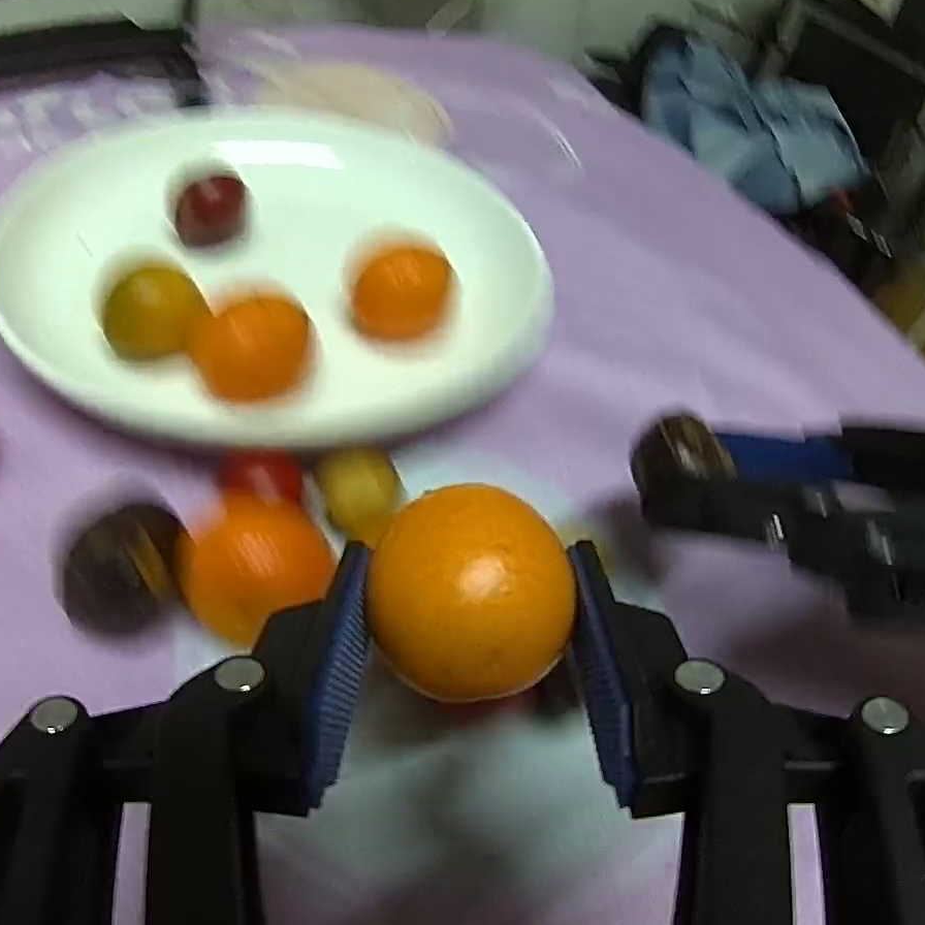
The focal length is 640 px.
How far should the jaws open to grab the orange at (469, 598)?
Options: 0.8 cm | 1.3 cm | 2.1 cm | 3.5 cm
3.5 cm
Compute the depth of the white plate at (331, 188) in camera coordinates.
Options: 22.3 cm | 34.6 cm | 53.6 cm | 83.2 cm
34.6 cm
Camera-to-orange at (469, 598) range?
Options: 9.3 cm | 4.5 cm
9.3 cm
